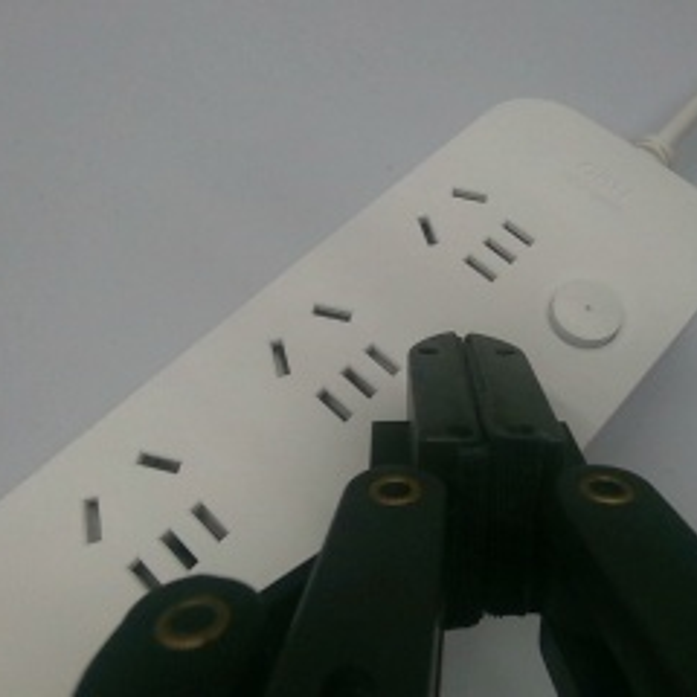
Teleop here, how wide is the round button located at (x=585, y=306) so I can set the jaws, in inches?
0.6 in.
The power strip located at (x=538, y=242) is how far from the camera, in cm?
13.4 cm.
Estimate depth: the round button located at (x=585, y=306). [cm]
12.6 cm.
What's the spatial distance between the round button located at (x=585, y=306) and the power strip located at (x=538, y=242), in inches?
0.7 in.
